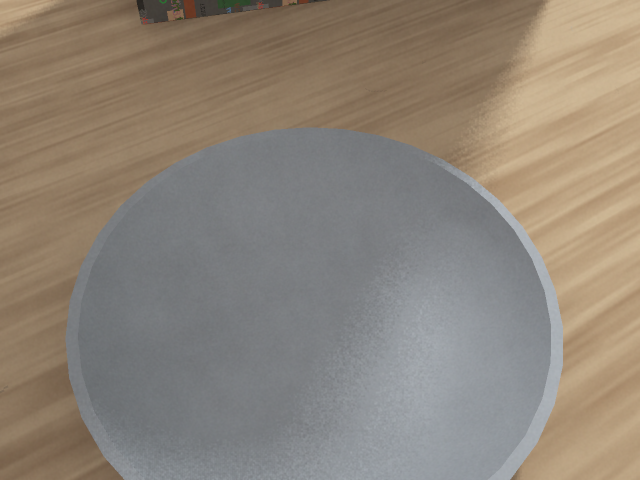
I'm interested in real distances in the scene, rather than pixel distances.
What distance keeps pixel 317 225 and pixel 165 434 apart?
0.081 meters

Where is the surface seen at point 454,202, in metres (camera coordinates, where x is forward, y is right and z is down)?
(0.204, 0.041, -0.011)

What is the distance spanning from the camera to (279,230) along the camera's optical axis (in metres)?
0.212

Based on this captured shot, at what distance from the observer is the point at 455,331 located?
0.627 feet

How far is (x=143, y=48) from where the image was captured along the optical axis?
27.5 cm

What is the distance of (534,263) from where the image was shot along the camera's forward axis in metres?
0.184

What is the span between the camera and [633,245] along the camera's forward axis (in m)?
0.219

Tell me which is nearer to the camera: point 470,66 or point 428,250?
point 428,250

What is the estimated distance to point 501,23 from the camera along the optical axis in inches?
11.51

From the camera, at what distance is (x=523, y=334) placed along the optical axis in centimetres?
17.8

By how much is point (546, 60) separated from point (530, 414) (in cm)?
17.2

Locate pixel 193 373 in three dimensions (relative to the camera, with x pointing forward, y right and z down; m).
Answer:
(0.182, -0.035, 0.037)

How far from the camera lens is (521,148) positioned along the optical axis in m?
0.245

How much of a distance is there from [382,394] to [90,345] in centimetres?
7.7

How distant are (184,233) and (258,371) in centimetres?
4.9

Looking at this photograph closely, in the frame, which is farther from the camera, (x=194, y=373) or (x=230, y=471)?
(x=194, y=373)

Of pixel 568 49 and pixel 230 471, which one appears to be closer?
pixel 230 471
